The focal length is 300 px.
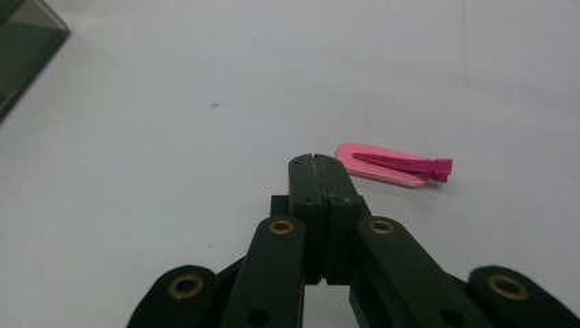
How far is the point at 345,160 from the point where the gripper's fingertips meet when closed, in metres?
0.040

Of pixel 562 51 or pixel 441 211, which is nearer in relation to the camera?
pixel 441 211

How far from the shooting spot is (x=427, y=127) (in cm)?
15.3

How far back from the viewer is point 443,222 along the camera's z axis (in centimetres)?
13.3

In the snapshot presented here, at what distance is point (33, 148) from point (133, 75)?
75 millimetres

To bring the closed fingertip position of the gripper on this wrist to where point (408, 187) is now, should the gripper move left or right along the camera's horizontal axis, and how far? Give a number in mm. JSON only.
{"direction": "right", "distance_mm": 48}

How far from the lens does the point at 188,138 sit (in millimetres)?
170

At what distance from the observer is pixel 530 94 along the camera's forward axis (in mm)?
152

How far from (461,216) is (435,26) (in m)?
0.117

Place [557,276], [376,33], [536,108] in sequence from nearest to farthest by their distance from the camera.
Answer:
1. [557,276]
2. [536,108]
3. [376,33]

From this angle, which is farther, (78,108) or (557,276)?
(78,108)

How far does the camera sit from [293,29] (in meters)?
0.194

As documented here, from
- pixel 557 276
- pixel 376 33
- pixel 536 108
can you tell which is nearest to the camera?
pixel 557 276

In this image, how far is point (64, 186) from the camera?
169mm

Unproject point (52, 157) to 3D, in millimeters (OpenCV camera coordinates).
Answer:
(-143, -3, 178)

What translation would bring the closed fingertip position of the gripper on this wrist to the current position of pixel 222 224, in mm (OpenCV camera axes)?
(-42, 24, 34)

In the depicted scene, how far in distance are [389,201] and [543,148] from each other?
78 millimetres

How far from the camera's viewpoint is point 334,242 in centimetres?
7.8

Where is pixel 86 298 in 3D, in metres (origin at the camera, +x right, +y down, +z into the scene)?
(-0.097, 0.064, 0.141)

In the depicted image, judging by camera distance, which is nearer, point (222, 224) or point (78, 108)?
point (222, 224)

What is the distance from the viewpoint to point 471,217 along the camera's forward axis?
132mm

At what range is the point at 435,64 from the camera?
0.168 m

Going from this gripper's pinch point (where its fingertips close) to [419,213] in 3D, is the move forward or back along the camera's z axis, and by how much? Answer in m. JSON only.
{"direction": "forward", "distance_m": 0.023}

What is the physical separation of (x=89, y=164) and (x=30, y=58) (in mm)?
101

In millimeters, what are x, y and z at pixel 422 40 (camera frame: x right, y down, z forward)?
(79, -74, 176)

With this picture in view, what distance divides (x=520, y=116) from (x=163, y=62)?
212 millimetres

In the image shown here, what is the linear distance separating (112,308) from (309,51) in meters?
0.173
